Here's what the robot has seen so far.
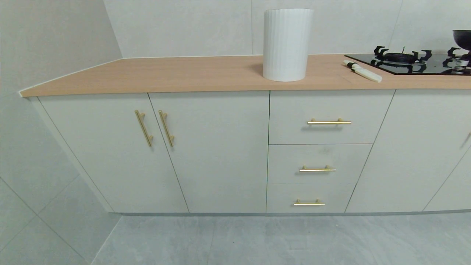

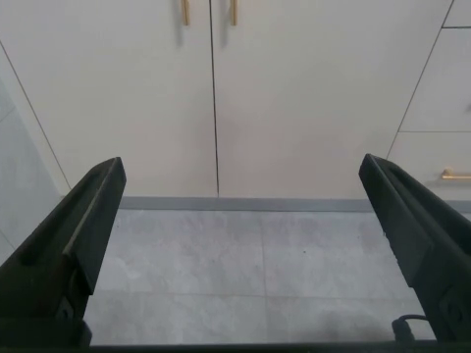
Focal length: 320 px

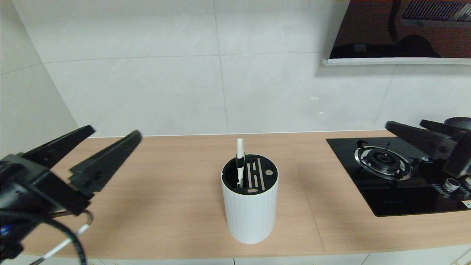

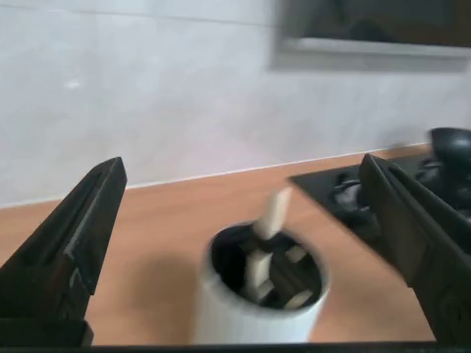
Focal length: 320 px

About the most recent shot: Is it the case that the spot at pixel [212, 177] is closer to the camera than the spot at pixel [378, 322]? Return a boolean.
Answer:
false
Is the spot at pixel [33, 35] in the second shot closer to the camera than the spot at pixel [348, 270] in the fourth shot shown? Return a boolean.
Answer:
true
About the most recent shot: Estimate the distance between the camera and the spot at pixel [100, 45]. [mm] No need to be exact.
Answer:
624 millimetres
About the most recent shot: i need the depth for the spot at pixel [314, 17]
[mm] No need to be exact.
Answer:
742 millimetres
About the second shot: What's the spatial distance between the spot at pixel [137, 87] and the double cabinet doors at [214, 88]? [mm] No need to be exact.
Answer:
160 millimetres
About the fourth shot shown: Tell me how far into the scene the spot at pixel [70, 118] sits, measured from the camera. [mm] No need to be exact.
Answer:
668 millimetres
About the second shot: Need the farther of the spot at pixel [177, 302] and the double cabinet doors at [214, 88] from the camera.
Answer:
the spot at pixel [177, 302]
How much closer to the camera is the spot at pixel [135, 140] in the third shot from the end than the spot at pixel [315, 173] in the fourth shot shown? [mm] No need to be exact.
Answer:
253 millimetres
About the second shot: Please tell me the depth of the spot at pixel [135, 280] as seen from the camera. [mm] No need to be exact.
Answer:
845 millimetres
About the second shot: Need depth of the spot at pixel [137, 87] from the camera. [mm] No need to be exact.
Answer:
664 millimetres
